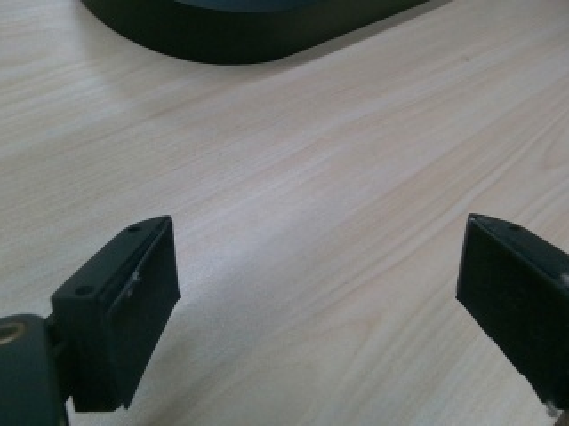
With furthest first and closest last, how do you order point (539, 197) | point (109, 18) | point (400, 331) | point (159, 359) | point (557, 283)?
point (539, 197), point (109, 18), point (400, 331), point (159, 359), point (557, 283)

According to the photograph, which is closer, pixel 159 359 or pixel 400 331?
pixel 159 359

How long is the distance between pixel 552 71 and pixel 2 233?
0.32 meters

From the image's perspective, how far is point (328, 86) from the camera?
0.653 ft

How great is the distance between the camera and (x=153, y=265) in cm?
8.4

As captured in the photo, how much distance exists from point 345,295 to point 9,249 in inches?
4.72

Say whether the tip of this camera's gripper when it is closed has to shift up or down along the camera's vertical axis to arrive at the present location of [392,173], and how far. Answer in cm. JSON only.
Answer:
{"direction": "up", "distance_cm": 2.6}

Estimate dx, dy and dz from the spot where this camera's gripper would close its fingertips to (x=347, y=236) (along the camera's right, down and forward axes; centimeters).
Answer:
(1.8, 0.2, 4.8)

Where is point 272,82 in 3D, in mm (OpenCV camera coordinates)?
(-6, -65, 191)

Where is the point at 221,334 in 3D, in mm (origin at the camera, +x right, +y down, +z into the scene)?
(-22, 42, 133)

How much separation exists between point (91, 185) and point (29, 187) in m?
0.02

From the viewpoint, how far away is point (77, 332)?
64mm

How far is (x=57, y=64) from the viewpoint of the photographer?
6.49 inches

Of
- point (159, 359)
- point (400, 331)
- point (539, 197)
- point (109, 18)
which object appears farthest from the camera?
point (539, 197)

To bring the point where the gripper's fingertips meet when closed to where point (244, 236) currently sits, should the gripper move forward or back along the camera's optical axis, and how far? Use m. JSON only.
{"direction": "forward", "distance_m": 0.037}

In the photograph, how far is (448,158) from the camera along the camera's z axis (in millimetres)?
196

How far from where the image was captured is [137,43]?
0.18 metres

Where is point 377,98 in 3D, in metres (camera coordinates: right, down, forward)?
(0.049, -0.061, 0.204)

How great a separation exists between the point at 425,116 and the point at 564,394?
0.16m

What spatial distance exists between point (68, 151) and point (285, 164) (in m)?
0.09

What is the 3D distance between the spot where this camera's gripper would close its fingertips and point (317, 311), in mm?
42

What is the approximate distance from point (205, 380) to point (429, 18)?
0.25 metres

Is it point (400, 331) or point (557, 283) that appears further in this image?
point (400, 331)

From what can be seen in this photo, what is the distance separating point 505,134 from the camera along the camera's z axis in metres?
0.22

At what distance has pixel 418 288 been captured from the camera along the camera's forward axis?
158 mm

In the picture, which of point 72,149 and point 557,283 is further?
point 72,149

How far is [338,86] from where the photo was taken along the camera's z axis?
201 millimetres
